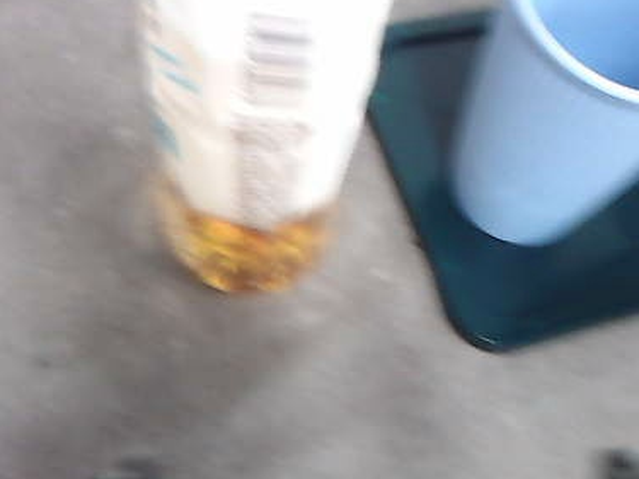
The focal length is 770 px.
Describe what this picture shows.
A blurry view looks down on a grey surface, with the lower part of a labelled bottle holding amber contents beside a cup on a dark tray.

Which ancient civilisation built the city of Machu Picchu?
The Inca built Machu Picchu in the 15th century.

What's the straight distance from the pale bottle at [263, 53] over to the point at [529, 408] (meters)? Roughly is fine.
0.18 m

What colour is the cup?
Light blue

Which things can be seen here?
A bottle with a pale label, a cup, a dark tray and a grey surface are in view.

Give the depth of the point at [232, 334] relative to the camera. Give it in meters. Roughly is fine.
0.30 m

